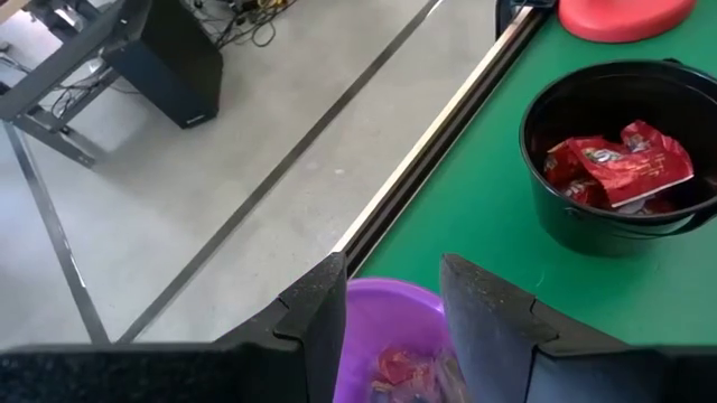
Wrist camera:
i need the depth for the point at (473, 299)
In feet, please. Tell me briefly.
0.3 feet.
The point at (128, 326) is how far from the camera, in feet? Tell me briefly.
Its depth is about 5.4 feet.
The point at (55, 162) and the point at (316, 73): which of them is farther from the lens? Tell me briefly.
The point at (55, 162) is more distant.
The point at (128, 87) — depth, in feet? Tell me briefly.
Looks like 9.2 feet.
